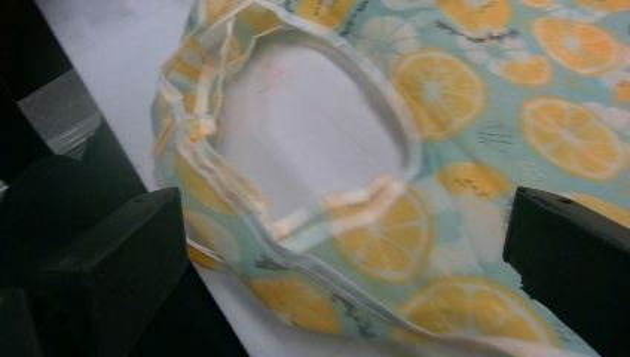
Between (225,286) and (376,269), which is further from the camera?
(225,286)

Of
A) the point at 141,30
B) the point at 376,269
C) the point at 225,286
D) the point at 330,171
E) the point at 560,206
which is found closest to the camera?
the point at 560,206

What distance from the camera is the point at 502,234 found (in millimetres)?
131

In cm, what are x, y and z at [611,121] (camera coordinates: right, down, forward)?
(15.0, -2.9, 16.2)

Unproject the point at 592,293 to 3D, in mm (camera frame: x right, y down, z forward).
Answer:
(56, 23, 65)

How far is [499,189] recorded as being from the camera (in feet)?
0.460

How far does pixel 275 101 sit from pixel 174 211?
5.50 inches

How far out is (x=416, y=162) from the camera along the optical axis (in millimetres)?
159

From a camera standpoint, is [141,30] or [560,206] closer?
[560,206]

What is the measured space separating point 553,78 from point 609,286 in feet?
0.510

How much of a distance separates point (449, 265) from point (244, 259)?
0.081m

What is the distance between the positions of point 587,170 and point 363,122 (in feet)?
0.361

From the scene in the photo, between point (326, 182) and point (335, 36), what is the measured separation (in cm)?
10.2

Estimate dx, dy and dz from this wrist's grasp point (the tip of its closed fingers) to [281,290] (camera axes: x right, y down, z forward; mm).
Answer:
(-21, 34, 4)

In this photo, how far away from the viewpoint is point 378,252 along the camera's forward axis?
136 mm

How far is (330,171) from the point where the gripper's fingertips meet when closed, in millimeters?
68

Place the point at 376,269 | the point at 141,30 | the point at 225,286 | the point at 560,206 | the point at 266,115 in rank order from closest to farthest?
the point at 560,206 < the point at 376,269 < the point at 225,286 < the point at 266,115 < the point at 141,30

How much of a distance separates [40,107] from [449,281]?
56.02 inches

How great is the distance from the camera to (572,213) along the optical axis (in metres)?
0.072

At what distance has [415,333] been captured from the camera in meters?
0.117

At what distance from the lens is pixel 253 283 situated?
0.389ft

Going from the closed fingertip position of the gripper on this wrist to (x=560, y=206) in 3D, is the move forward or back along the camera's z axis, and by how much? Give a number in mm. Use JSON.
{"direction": "back", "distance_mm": 36}

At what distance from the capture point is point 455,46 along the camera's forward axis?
0.176 metres

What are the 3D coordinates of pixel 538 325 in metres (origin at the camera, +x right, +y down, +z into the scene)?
(0.078, 0.051, 0.111)

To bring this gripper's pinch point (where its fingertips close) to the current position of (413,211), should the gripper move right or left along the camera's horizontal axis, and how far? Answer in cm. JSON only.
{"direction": "right", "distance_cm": 3.5}

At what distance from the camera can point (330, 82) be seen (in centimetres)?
21.4
